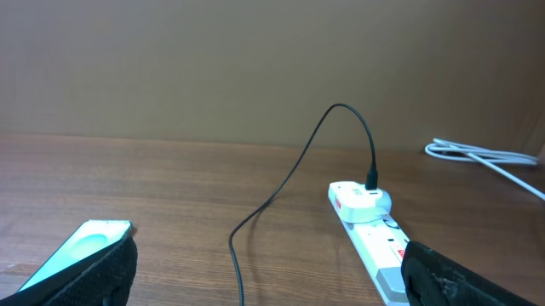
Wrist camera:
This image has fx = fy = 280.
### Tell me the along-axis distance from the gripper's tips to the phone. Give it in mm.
206 mm more.

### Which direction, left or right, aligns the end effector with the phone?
Left, that's it.

